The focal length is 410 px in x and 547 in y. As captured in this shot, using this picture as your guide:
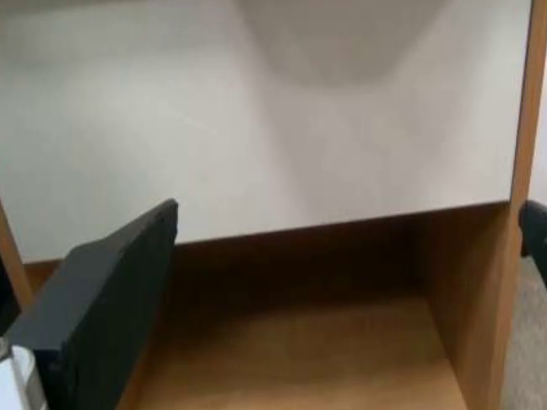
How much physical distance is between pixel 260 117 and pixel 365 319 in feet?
1.12

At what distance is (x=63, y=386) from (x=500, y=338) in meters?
0.35

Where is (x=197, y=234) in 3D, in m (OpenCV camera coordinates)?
(-0.053, 0.015, 0.301)

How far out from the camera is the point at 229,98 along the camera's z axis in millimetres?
262

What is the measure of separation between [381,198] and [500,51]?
4.08 inches

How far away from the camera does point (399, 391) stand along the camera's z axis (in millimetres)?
456

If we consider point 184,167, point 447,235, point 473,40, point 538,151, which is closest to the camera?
point 473,40

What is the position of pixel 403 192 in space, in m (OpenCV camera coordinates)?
(0.092, -0.007, 0.287)

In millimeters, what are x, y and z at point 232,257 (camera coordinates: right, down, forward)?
(-61, 61, 651)

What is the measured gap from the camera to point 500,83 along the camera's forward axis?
9.99 inches

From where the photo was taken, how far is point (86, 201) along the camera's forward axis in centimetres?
29.5

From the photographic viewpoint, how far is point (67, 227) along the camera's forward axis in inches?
11.97

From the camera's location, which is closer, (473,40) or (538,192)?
(473,40)

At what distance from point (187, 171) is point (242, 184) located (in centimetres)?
3.7

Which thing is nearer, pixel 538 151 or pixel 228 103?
pixel 228 103

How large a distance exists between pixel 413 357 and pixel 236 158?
32.4 cm

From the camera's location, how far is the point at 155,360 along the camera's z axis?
0.55 meters

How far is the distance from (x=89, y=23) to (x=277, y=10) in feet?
0.36

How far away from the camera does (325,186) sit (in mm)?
285

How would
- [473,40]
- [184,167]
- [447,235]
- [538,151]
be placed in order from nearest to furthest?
[473,40] → [184,167] → [447,235] → [538,151]

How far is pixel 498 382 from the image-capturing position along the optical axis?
353mm

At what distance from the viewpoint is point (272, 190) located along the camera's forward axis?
0.29 metres
